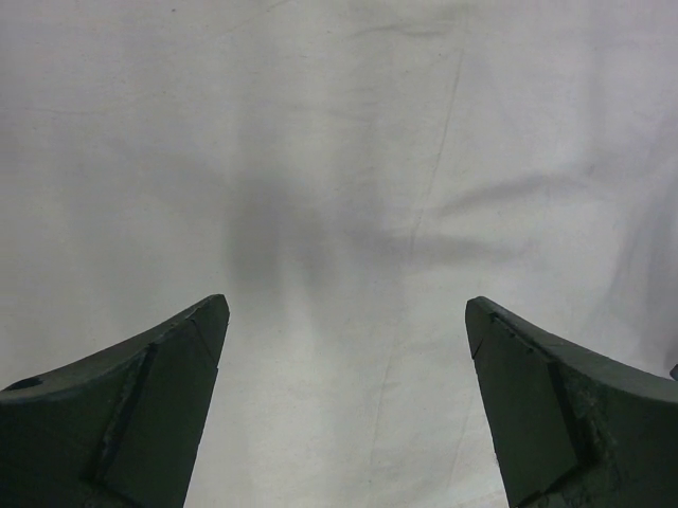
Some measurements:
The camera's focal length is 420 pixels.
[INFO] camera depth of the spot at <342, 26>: 20.9 cm
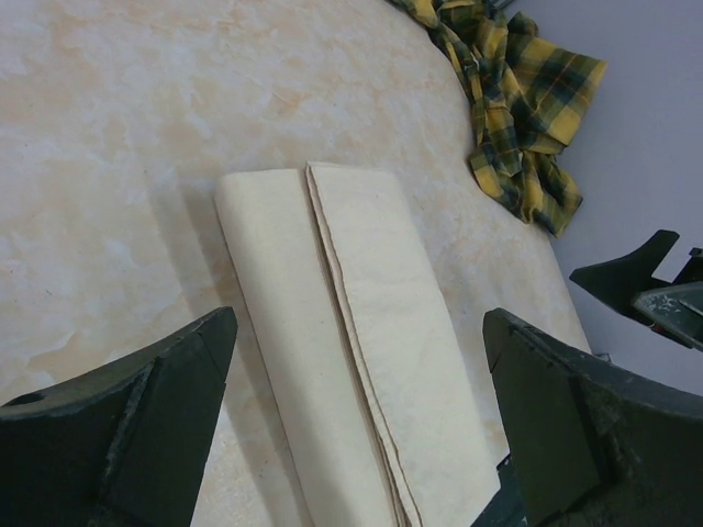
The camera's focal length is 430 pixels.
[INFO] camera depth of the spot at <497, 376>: 13.5 cm
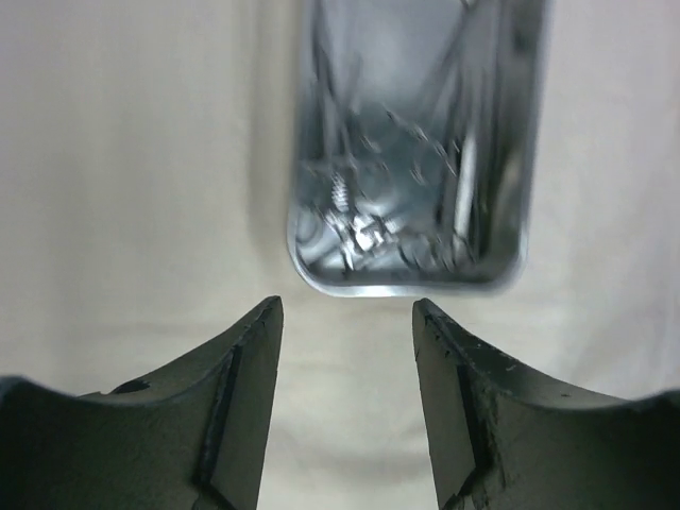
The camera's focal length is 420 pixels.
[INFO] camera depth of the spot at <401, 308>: 29.8 cm
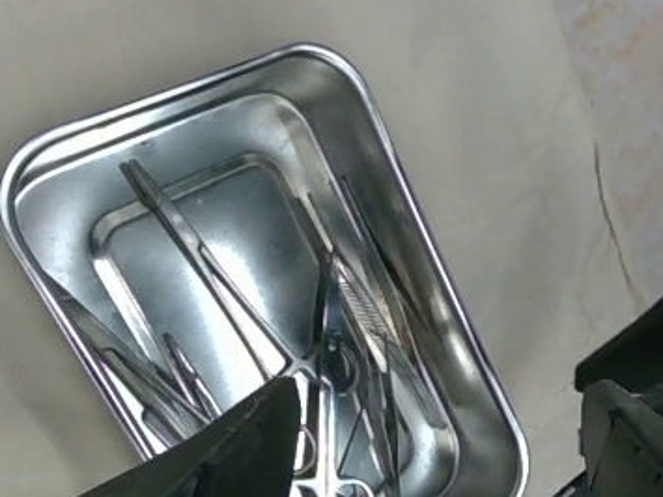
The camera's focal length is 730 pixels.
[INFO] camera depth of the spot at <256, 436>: 12.0 cm
